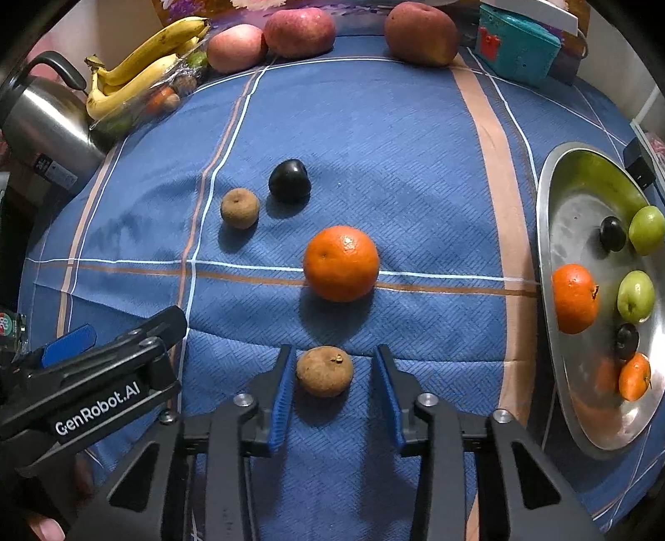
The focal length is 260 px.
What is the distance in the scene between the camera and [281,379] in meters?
0.09

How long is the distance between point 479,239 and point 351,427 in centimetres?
12.7

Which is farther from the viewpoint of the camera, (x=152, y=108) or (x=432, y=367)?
(x=152, y=108)

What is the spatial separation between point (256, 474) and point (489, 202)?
0.22 meters

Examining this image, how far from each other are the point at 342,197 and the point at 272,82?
0.17 meters

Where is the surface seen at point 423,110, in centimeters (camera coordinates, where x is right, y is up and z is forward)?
(6.9, 12.5, 16.1)

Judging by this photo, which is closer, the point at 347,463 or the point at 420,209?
the point at 347,463

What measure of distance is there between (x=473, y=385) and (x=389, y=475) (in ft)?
0.22

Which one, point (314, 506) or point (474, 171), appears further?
point (474, 171)

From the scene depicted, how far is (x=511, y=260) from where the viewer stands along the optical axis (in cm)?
12.5

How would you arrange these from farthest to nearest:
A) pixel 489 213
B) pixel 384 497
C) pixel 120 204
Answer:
pixel 120 204 > pixel 489 213 > pixel 384 497

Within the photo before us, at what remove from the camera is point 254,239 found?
6.02 inches

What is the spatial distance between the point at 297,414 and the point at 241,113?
9.53 inches

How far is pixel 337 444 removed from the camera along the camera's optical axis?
0.11 m

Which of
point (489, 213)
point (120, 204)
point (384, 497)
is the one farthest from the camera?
point (120, 204)

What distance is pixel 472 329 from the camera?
120 millimetres

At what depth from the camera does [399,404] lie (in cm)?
7.5

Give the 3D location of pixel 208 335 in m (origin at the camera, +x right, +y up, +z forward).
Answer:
(-0.076, -0.039, 0.140)

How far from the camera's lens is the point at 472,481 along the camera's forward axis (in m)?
0.09

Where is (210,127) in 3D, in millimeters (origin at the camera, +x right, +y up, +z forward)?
(-115, 137, 195)

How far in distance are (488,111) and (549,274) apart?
0.15 m

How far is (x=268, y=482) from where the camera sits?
0.11 metres

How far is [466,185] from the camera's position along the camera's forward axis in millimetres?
140
